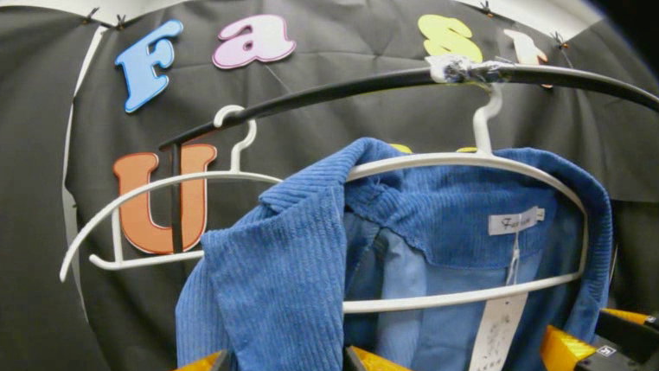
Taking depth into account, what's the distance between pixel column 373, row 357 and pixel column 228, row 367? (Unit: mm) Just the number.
73
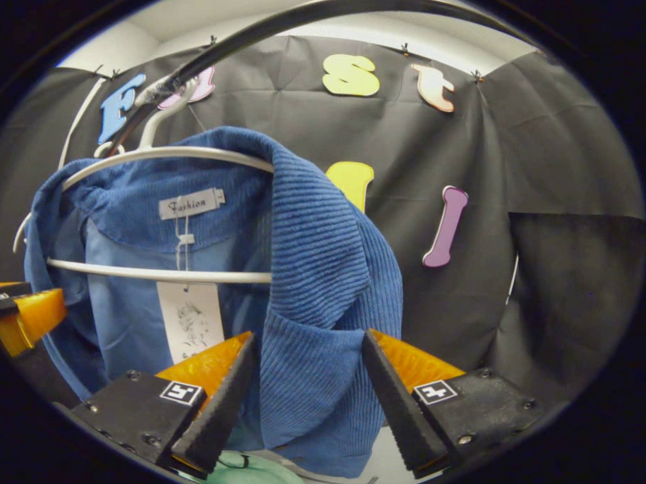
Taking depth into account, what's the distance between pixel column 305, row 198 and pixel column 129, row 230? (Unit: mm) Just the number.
144
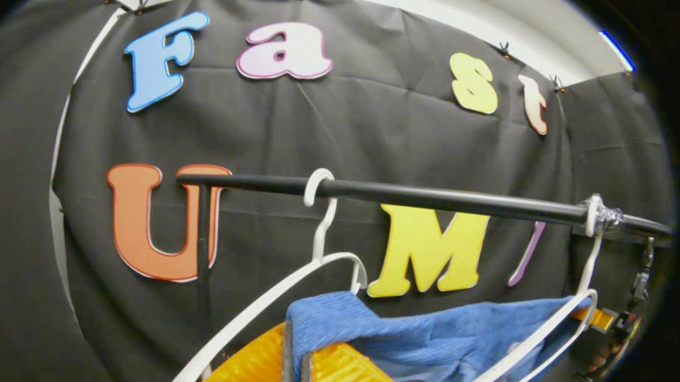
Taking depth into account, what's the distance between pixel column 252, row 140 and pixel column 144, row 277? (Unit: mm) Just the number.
408
